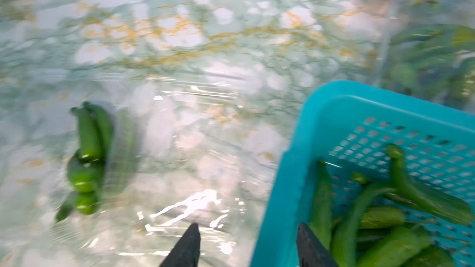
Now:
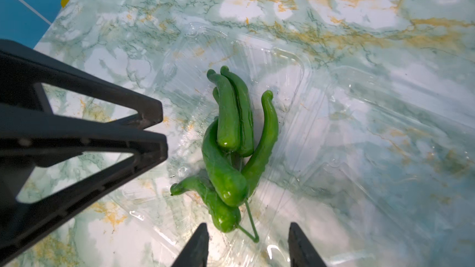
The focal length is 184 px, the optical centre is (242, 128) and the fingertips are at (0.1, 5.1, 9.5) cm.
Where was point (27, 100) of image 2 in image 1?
out of view
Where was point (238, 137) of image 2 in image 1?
[98, 148]
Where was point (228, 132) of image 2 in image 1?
[86, 147]
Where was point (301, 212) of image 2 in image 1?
[167, 183]
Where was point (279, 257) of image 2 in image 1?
[157, 221]
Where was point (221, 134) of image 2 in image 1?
[81, 151]
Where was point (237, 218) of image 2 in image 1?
[96, 198]
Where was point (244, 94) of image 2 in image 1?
[104, 116]
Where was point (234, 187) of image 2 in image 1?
[82, 176]
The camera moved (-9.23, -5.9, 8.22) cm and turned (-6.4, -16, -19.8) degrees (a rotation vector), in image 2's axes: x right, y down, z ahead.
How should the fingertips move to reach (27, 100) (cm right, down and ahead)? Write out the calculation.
In image 1: out of view, so can't triangulate
Depth by eye: about 9.8 cm
Right of the camera = (x - centre x) * depth / focal length = (27 - 242) * 9.8 / 184 = -11.5 cm
Down from the camera = (y - centre y) * depth / focal length = (100 - 128) * 9.8 / 184 = -1.5 cm
Offset = (right, down, depth) - fingertips = (-11.5, -1.5, 9.8) - (0.1, 5.1, 9.5) = (-11.6, -6.6, 0.3) cm
Between the fingers? no
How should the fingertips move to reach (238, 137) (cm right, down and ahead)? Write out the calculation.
In image 1: (98, 148)
Lens distortion: small
Corrected for the turn = (98, 148) rotated by (6.4, 16, 19.8) degrees = (171, 91)
Disparity in x = 171 - 238 = -67 px
Pixels from centre = 171 - 242 = -71 px
Depth = (focal length * move right - pixels from centre * move ahead) / disparity = (184 * (-9.23) - (-71) * 8.22) / (-67) = (-1698.32 - (-583.62)) / (-67) = -1114.7 / (-67) = 16.6 cm
Right of the camera = (x - centre x) * depth / focal length = (238 - 242) * 16.6 / 184 = -0.4 cm
Down from the camera = (y - centre y) * depth / focal length = (137 - 128) * 16.6 / 184 = 0.8 cm
Offset = (right, down, depth) - fingertips = (-0.4, 0.8, 16.6) - (0.1, 5.1, 9.5) = (-0.5, -4.3, 7.1) cm
Between the fingers? no
